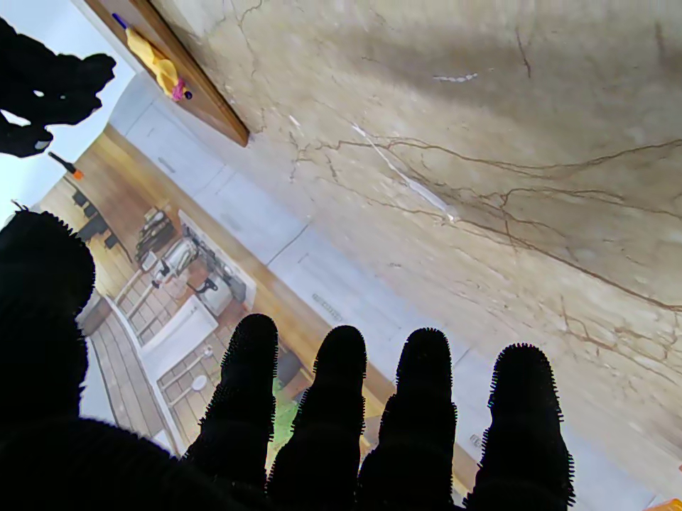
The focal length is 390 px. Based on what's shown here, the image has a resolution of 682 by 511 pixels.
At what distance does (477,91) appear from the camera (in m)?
0.15

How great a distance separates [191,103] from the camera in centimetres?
59.2

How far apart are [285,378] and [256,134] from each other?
1.312ft

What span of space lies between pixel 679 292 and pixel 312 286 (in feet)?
1.98

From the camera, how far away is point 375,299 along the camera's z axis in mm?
672

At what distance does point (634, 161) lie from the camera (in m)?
0.13

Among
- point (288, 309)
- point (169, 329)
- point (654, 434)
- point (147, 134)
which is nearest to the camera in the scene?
point (654, 434)

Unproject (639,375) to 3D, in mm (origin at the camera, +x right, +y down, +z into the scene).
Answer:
(173, 70, 237)

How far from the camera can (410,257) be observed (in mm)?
406

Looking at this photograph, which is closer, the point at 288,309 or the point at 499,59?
the point at 499,59

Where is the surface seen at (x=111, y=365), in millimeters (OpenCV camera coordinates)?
(-499, 241, 798)

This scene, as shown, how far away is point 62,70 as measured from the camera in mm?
286

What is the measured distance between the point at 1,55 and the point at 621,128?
0.39 meters

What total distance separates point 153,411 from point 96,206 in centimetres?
68.0

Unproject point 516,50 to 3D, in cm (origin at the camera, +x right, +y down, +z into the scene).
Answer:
(5.4, -6.4, 12.9)

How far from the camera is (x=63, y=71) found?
0.29m

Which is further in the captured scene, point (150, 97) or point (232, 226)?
point (150, 97)

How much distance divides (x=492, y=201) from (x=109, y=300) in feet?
3.13

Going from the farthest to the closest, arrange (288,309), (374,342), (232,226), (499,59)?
(232,226) → (288,309) → (374,342) → (499,59)

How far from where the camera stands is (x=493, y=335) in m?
0.41

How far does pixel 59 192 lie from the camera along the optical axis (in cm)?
114.8

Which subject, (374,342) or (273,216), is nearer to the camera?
(374,342)

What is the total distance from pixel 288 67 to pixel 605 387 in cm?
31.8
